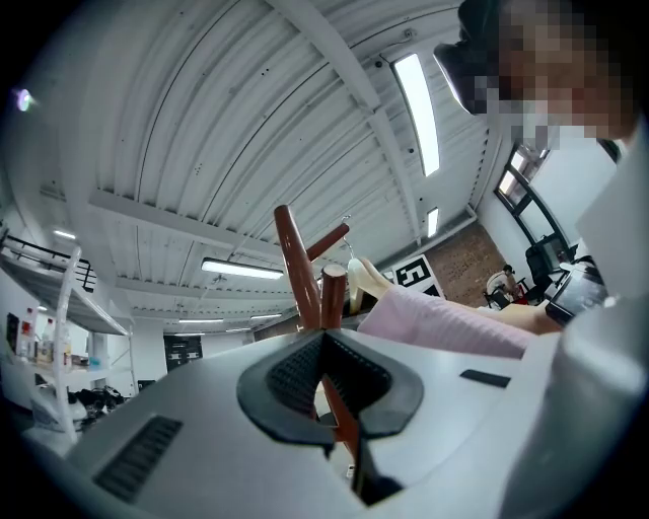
Work out how far the post seen at (295,265) is from the camera's viewpoint. [m] A rough figure will do. Leave out the unit.
Answer:
0.2
Compute the depth of the spot at (301,223) in camera coordinates. [m] A rough figure will do. Leave out the unit.
Answer:
2.1
Guess how far the spot at (439,226) is from the lens. [m] A rough figure will do. Leave out the unit.
Answer:
3.5
Distance from the spot at (235,178) to the post seen at (295,265), in m? A rough figure will do. Leave out the unit.
Answer:
1.5
I need the depth offset of the spot at (443,264) relative to the spot at (235,178), please. [m] A rough figure will do. Leave out the unit.
Answer:
2.3
